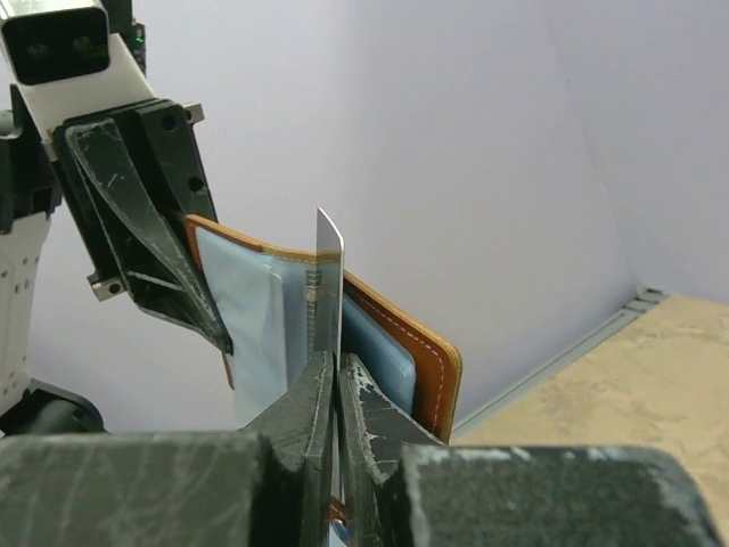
Range to the surface at column 265, row 52? Answer in a sentence.

The camera is separated from the surface at column 265, row 52 by 67.8 cm.

Estimate the true distance between the surface at column 501, row 372 and the surface at column 639, row 352. Answer in a sentence.

The estimated distance from the surface at column 639, row 352 to the surface at column 501, row 372 is 21.7 cm.

Quick one: depth of the surface at column 639, row 352? Answer in a sentence.

From the viewpoint of this photo, the surface at column 639, row 352 is 75.2 cm away.

distance from the surface at column 660, row 164 to the surface at column 589, row 68? Answer in a sentence.

The 3D distance between the surface at column 660, row 164 and the surface at column 589, row 68 comes to 18.2 cm.

